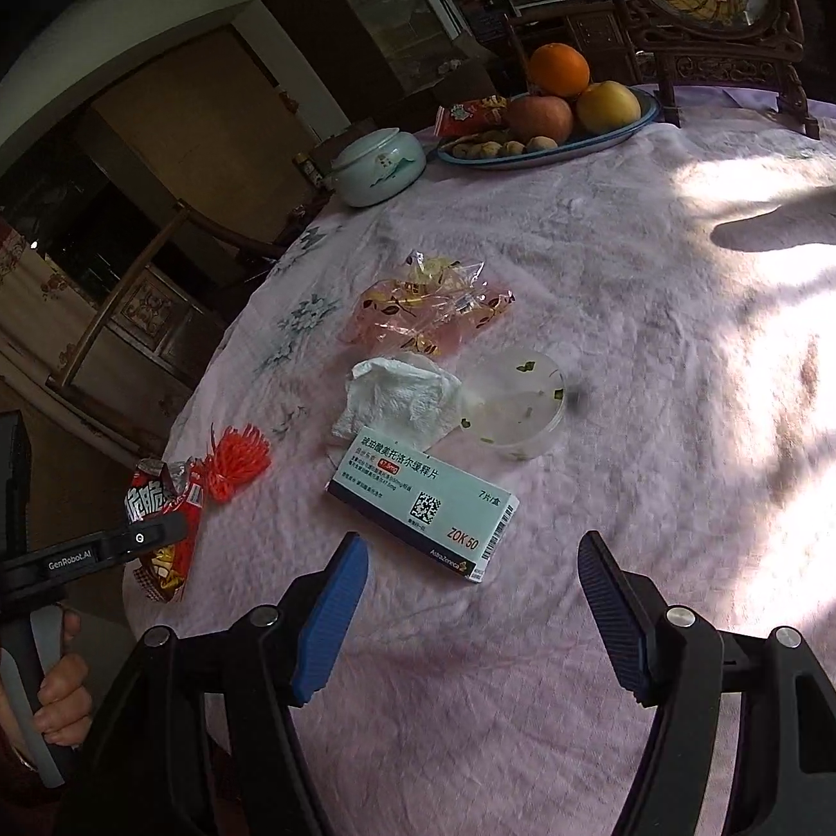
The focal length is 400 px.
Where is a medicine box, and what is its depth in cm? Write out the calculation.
Position in the image: (424, 498)
Edges: (400, 539), (443, 462)
Size in pixels = √((443 − 400)² + (539 − 462)²) = 88 px
Real size ≈ 4.5 cm
Depth = focal length × real size / size in pixels = 400 × 4.5 / 88 = 20.5 cm
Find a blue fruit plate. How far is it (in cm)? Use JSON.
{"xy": [602, 141], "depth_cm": 32.3}
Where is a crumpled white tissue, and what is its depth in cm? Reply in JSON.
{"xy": [399, 402], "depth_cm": 22.3}
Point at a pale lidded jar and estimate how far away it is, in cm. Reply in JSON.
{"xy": [379, 164], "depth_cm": 41.7}
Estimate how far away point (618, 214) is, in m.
0.270
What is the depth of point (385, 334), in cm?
21.7
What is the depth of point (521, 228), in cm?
30.8
